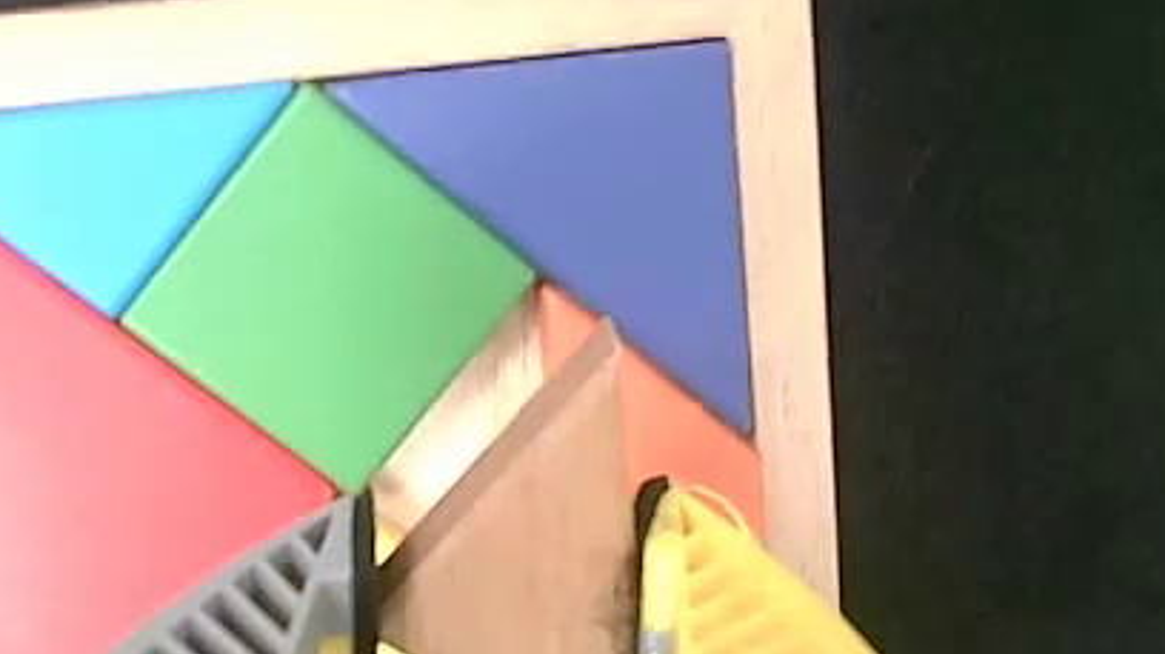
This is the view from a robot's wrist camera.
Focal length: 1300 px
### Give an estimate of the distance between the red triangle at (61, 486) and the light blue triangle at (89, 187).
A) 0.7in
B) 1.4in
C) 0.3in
B

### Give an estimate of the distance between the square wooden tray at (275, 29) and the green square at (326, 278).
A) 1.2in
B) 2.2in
A

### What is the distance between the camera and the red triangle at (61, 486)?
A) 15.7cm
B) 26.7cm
A

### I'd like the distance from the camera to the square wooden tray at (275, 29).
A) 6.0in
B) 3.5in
A

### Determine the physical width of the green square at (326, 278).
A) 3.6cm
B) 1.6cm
A

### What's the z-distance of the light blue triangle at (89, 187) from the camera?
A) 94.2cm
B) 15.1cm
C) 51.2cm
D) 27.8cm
B

